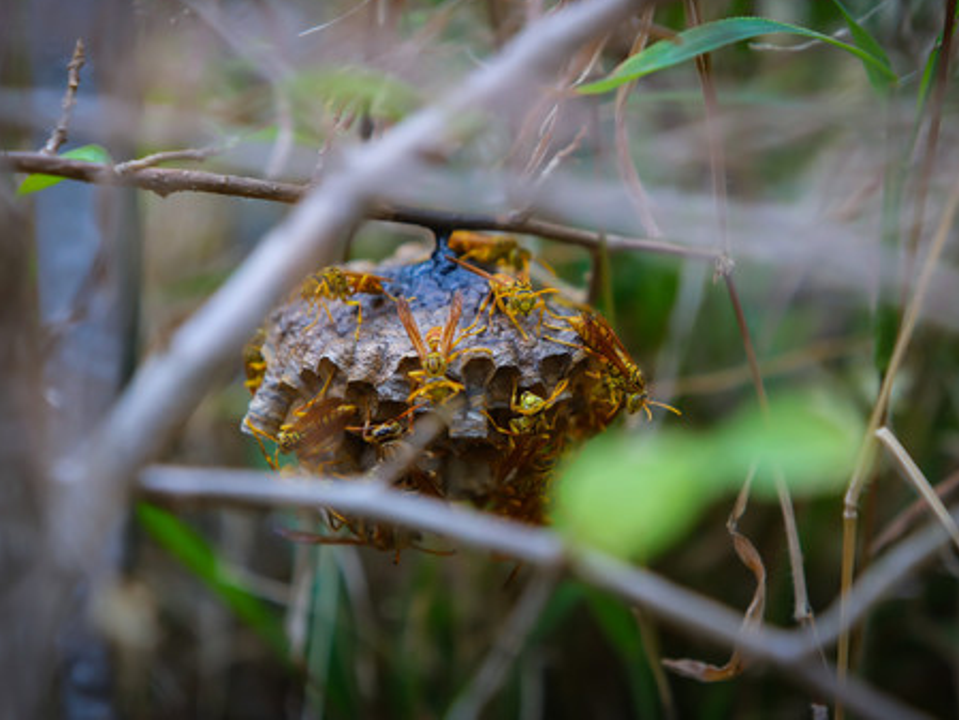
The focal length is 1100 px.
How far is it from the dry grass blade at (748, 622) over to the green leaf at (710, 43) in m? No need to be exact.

0.10 meters.

